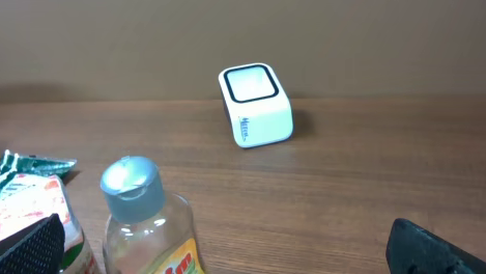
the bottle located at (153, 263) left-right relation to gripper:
left
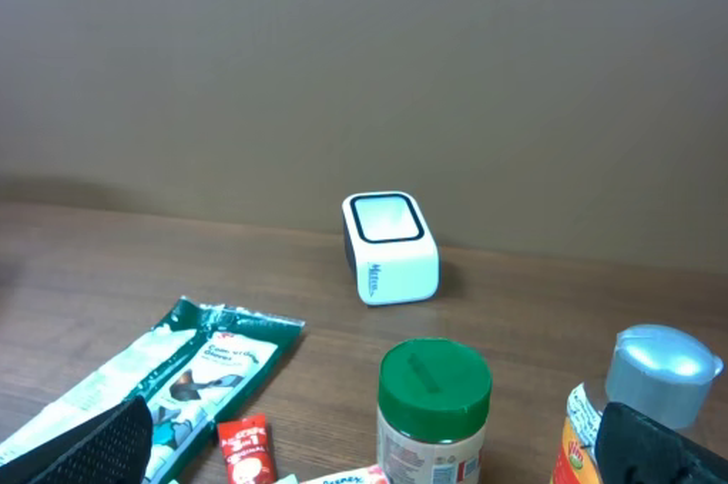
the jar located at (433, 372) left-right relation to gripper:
right
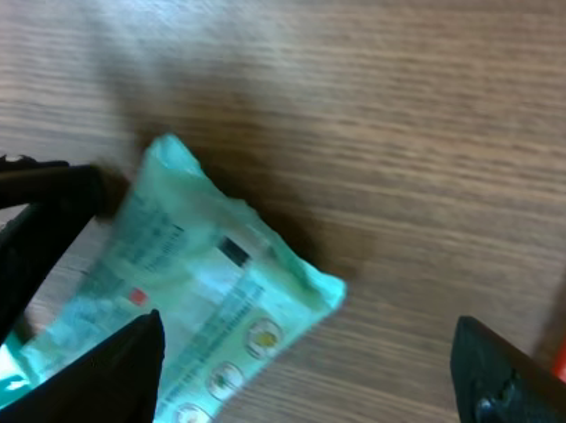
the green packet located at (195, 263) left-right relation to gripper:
left
